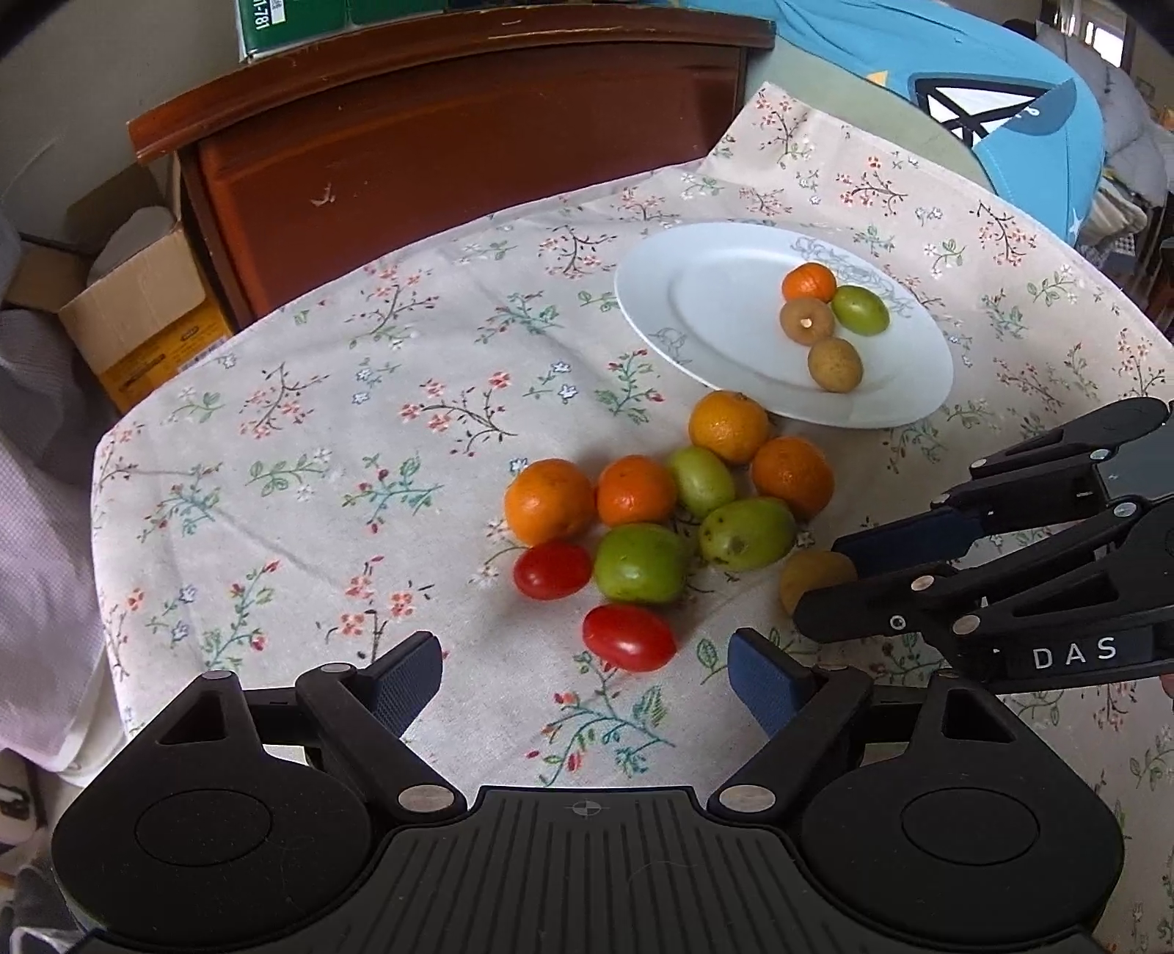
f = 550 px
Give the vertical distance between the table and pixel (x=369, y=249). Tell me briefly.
It's 2.3cm up.

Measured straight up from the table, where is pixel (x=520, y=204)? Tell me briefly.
Its height is 1.5cm.

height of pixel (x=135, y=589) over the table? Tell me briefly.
It's 0.0cm up.

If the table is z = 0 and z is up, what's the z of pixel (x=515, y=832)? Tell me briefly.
It's 11.1cm up.

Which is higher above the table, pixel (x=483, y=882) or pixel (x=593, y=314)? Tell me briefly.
It's pixel (x=483, y=882).

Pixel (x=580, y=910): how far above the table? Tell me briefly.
It's 11.8cm up.

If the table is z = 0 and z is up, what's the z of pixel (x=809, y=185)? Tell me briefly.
Its height is 2.0cm.

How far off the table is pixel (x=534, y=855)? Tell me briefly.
It's 11.4cm up.

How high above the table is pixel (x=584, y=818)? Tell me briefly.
It's 10.9cm up.

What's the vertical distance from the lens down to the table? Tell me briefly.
The camera is at 17.4cm.

